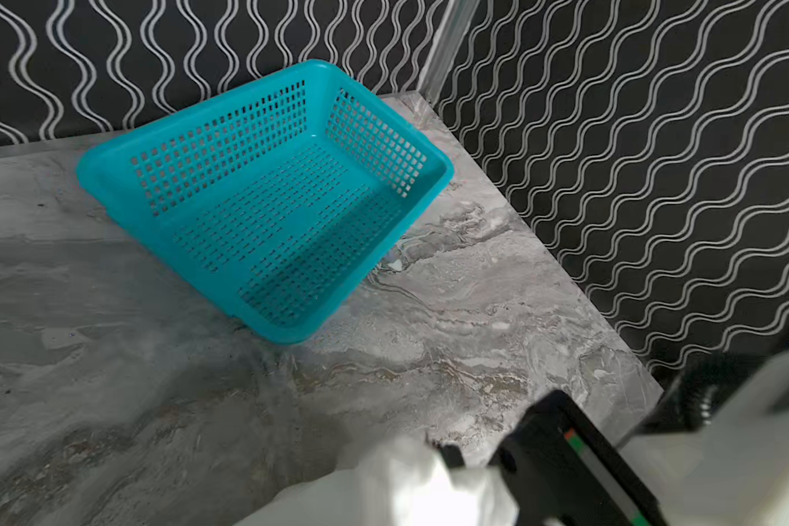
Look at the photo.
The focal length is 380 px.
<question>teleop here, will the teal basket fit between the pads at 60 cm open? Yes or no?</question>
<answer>Yes</answer>
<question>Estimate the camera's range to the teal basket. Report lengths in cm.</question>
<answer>About 52.9 cm</answer>
